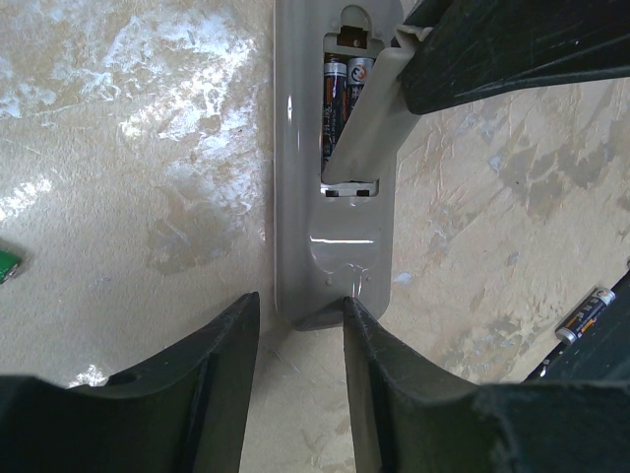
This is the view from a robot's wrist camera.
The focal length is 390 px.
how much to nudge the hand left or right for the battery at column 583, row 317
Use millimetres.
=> 167 mm right
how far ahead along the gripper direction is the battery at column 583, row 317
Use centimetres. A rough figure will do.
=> Approximately 4 cm
